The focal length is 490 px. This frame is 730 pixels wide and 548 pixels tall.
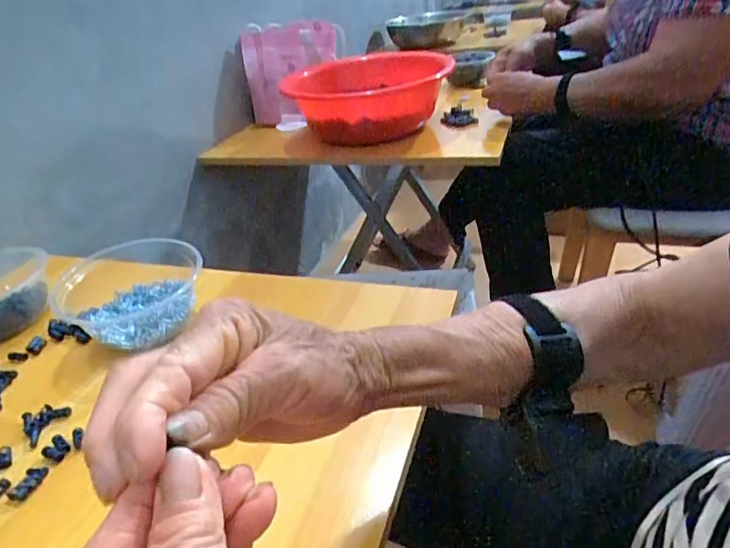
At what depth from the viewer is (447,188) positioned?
132.1 centimetres

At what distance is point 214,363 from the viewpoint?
200 mm

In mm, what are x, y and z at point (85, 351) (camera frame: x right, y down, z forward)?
(-279, 78, 492)

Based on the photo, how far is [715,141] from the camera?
747 mm

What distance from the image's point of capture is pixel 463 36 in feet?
5.876

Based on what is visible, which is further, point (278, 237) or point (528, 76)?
point (278, 237)

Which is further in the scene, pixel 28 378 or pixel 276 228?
pixel 276 228

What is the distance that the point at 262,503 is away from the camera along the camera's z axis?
0.176 meters

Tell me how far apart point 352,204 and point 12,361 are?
43.52 inches

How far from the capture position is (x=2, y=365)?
48.6 cm

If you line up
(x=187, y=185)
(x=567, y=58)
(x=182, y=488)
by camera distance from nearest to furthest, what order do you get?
(x=182, y=488) → (x=567, y=58) → (x=187, y=185)

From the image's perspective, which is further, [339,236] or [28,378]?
[339,236]

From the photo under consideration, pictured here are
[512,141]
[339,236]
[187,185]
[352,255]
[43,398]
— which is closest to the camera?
[43,398]

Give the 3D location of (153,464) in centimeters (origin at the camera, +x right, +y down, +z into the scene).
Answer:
(-7.0, 6.3, 16.2)

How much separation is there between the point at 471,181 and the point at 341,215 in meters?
0.428

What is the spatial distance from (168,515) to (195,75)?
3.268 ft

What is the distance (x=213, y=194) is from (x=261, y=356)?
1.125 meters

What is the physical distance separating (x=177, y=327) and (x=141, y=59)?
70.9 cm

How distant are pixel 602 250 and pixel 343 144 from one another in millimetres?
514

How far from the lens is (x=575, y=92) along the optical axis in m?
0.779

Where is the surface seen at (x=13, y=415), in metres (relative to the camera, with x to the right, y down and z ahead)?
(-0.305, 0.123, 0.428)

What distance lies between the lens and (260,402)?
0.201 m

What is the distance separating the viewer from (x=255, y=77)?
113.3 centimetres
